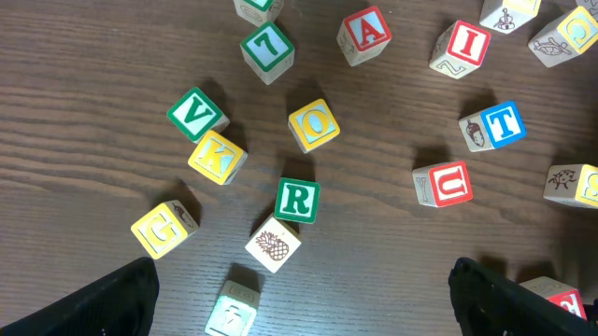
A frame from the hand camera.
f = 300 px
**Am I, at my fingertips, closer than 280 mm to the wooden block at (163, 229)?
[a] Yes
[b] No**
[a]

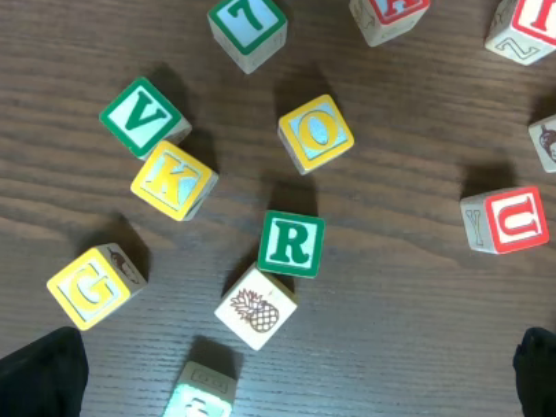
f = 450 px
**Am I, at my fingertips, closer than 100 mm to the yellow-edged block at (316, 136)?
[a] No
[b] Yes**
[a]

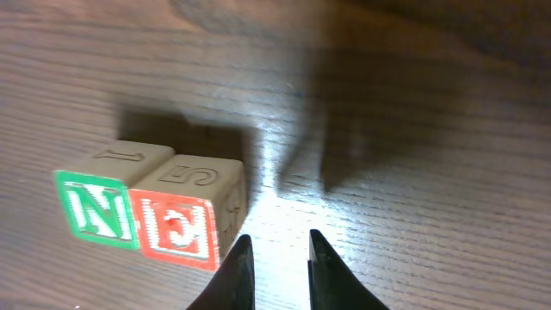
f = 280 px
**Am I, at my fingertips, closer than 28 mm to the cube at (95, 181)?
[a] No
[b] Yes**
[a]

